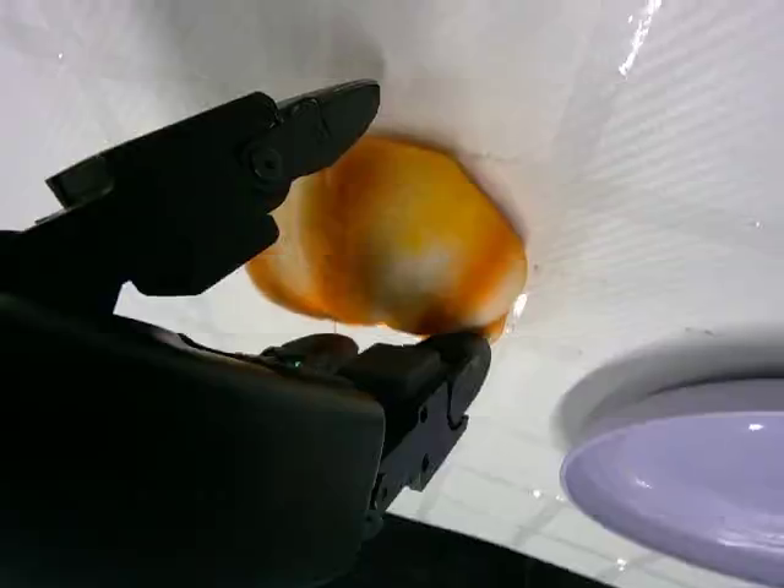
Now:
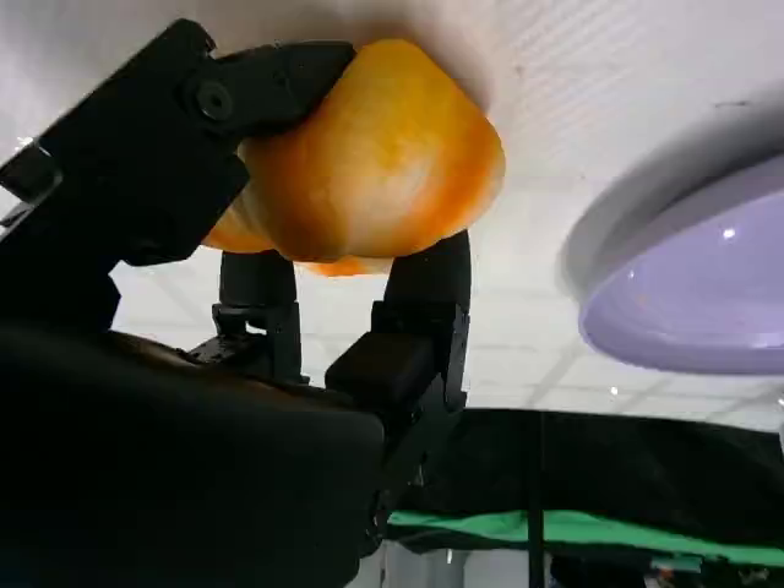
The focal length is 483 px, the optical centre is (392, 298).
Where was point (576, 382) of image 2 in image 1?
[559, 533]
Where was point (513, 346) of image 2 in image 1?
[504, 479]
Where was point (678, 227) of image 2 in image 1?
[642, 415]
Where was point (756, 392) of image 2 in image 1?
out of view
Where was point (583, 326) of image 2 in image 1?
[564, 475]
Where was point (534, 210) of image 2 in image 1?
[538, 367]
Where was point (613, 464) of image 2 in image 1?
out of view
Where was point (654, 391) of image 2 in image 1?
[636, 565]
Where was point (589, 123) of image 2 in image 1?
[588, 316]
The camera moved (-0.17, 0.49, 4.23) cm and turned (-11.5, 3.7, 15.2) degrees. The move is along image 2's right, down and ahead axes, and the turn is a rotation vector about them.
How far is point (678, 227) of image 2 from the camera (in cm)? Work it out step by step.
In image 1: (642, 415)
Lens distortion: small
Without the rotation = (642, 415) rotated by (11.5, -3.7, -15.2) degrees = (609, 253)
Shift in x = 609 - 678 = -69 px
Pixels from centre = 609 - 392 = 217 px
Depth = (focal length × move right - pixels from centre × move ahead) / shift = (483 × (-0.17) - 217 × 4.23) / (-69) = (-82.11 - 917.91) / (-69) = -1000.02 / (-69) = 14.5 cm
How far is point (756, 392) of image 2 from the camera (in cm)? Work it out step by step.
In image 1: out of view, so can't triangulate
Depth ≈ 37.8 cm
